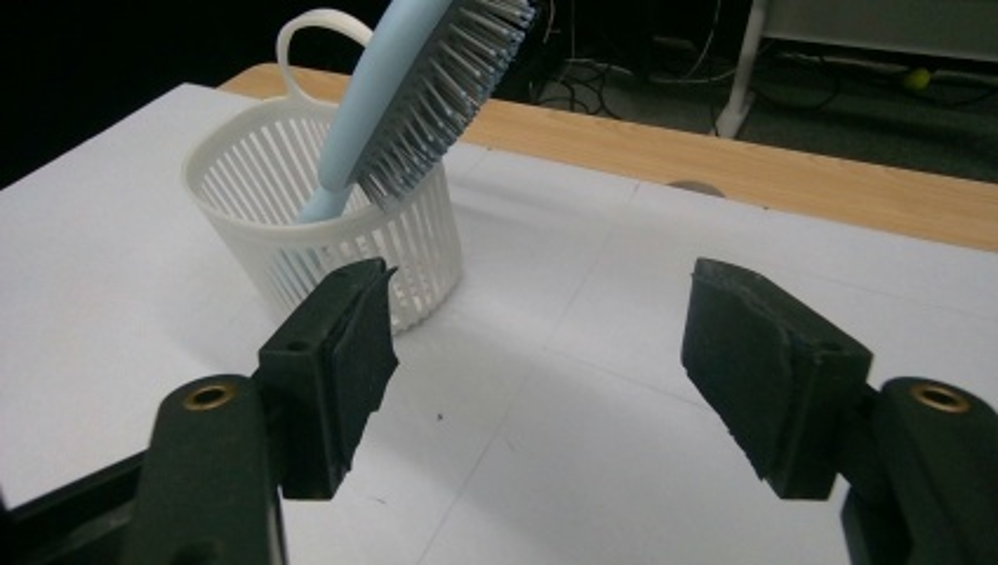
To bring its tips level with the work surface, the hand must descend 13.2 cm.
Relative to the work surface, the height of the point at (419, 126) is 12.8 cm.
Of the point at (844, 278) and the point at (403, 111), the point at (844, 278) is lower.
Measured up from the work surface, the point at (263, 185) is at 5.4 cm.
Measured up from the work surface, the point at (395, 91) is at 14.5 cm.
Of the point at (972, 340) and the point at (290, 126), the point at (972, 340) is lower.
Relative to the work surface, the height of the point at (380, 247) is 6.7 cm.
